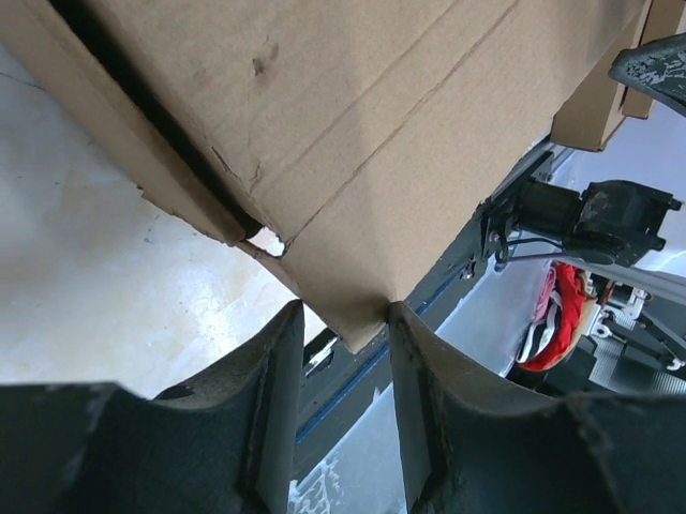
Relative to the camera, the point at (560, 281) is deeper than the point at (280, 479) by 85.0 cm.
Looking through the camera, the point at (131, 486) is about 3.8 cm away.
The estimated depth of the point at (312, 391) from the camera is 30.8 cm.
From the look of it, the point at (579, 162) is 74.6 cm from the camera.
Along the camera's viewing axis, the point at (430, 17) is 12.0 cm out.
The actual distance between the point at (579, 162) and the point at (312, 391) is close to 67.8 cm.
In the real scene, the point at (131, 486) and the point at (430, 17) are separated by 13.0 cm, point to point.
Looking through the camera, the point at (412, 231) is about 13.9 cm away.
